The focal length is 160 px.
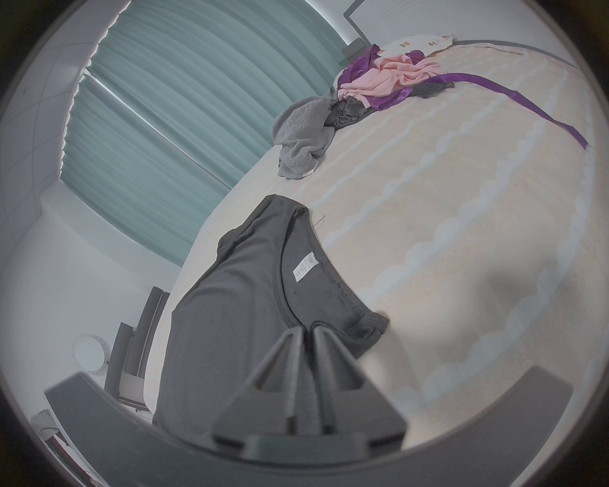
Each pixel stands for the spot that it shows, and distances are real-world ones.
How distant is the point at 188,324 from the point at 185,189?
170.0 centimetres

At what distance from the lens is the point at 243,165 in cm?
141.3

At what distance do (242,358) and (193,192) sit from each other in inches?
73.77

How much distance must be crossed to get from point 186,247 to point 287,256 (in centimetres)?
244.9

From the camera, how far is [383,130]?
22.7 centimetres

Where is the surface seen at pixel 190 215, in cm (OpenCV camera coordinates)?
(-134.1, -33.6, 169.0)

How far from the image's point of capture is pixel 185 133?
3.644ft

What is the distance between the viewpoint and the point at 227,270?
1.027 ft

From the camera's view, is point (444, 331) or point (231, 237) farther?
point (231, 237)

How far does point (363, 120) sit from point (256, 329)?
0.433 meters

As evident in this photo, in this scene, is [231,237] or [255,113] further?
[255,113]

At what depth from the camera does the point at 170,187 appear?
1.425m

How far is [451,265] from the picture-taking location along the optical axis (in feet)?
0.285

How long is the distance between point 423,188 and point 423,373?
148 mm

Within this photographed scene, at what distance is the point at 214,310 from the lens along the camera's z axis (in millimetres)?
266

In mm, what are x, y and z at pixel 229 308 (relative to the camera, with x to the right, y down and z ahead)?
(-117, 102, 235)

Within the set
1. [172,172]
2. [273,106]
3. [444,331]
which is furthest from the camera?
[172,172]

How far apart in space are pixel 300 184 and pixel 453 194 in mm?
254

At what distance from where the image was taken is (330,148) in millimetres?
322

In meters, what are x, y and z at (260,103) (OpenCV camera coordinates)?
(-0.354, -1.157, 1.074)

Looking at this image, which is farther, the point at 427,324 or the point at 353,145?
the point at 353,145

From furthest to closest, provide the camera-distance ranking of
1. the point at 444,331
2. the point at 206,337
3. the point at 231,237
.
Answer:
1. the point at 231,237
2. the point at 206,337
3. the point at 444,331

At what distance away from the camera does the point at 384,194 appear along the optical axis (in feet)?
0.524
